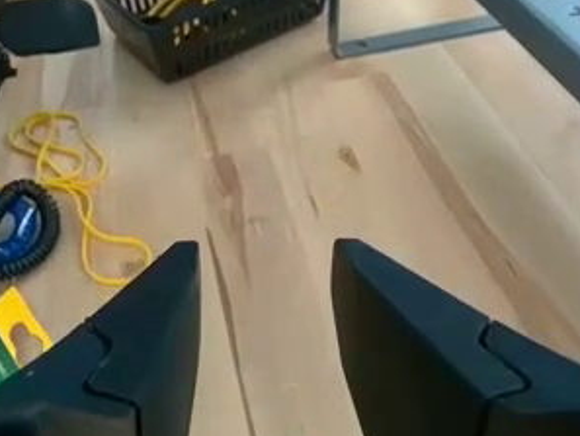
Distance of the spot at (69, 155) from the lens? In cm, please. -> Somewhere near 35.6 centimeters.
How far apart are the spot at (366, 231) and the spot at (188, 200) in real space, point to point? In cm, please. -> My estimate is 9.2 centimeters.
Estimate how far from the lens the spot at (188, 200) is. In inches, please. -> Close to 13.1 inches.
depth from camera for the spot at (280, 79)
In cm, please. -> Close to 40.0 centimeters.
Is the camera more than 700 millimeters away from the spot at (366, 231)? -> no
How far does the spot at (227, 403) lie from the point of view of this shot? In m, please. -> Roughly 0.257 meters.
